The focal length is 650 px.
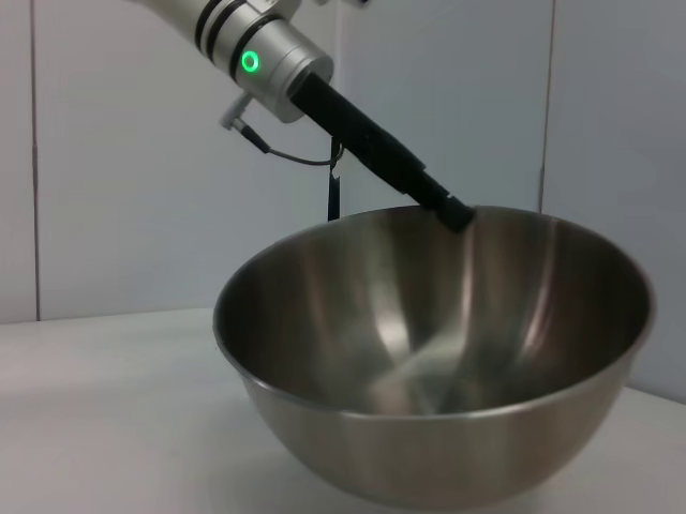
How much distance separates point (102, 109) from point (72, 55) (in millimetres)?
67

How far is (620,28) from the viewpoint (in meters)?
0.584

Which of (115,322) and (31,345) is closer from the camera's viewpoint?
(31,345)

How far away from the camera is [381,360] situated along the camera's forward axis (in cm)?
42.3

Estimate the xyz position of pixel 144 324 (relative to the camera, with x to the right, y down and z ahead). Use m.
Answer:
(-0.251, 0.081, 0.793)

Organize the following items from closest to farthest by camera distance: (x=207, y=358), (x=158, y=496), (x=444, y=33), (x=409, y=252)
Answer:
(x=158, y=496) < (x=409, y=252) < (x=207, y=358) < (x=444, y=33)

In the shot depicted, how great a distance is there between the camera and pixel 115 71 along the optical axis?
0.779m

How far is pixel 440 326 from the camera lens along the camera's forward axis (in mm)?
429

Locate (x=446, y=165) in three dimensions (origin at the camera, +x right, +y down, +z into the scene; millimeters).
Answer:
(117, -113, 788)

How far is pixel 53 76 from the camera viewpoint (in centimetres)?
74.4

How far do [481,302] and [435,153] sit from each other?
1.364ft

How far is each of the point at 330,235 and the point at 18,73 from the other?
1.634 ft

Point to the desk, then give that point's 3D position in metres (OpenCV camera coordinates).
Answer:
(97,419), at (-0.186, 0.118, 0.481)

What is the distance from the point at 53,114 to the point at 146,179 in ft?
0.419

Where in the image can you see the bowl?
(429,363)

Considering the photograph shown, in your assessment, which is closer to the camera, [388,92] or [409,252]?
[409,252]

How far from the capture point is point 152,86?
0.807 m

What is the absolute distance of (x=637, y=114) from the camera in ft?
1.887

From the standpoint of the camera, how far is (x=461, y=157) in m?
0.765
